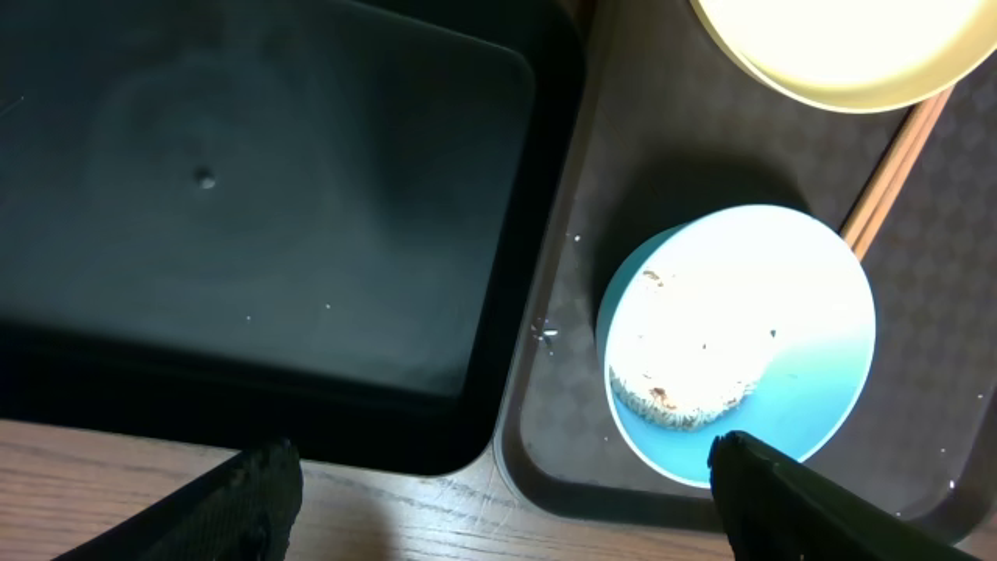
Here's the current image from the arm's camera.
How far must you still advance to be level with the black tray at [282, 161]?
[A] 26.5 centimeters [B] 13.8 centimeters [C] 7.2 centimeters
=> B
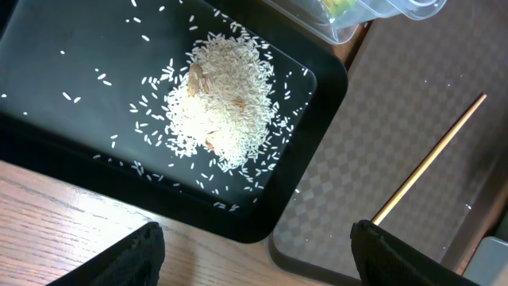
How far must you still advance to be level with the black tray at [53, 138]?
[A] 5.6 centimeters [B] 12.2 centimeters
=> B
